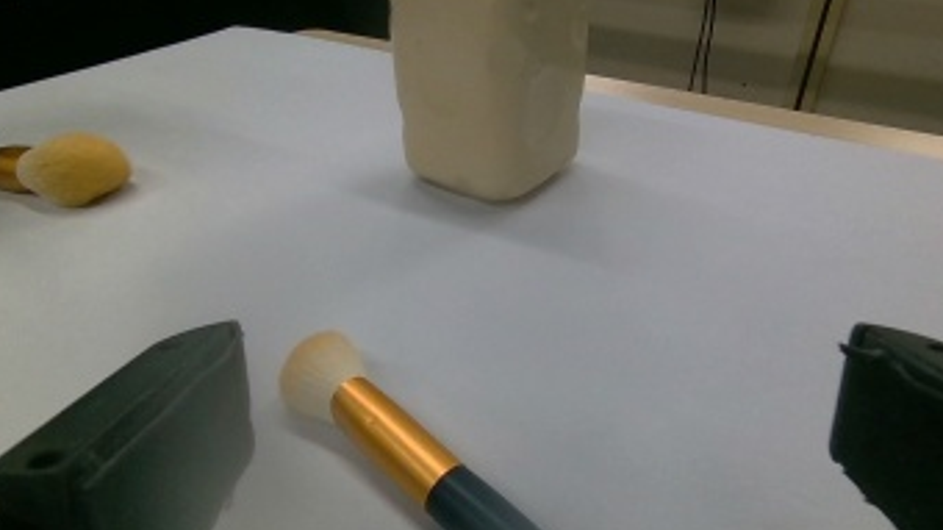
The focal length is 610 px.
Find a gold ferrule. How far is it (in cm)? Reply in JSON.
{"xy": [375, 423], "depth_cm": 18.0}
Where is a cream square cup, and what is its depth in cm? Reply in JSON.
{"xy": [486, 23], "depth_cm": 25.9}
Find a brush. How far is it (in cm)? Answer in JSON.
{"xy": [331, 392], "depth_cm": 18.9}
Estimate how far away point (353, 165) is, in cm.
36.6
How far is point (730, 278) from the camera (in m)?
0.261
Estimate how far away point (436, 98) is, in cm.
29.7
